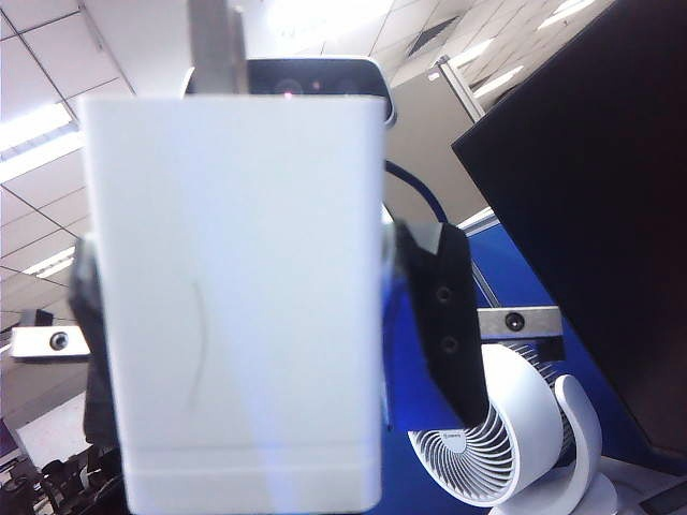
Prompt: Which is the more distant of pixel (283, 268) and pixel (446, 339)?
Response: pixel (446, 339)

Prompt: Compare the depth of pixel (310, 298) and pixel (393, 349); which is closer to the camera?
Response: pixel (310, 298)

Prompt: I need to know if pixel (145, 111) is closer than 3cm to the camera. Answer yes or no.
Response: no

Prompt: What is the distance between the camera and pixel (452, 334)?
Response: about 10.5cm

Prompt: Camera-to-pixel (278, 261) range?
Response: about 6.5cm

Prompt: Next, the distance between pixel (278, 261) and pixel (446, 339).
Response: about 5.3cm

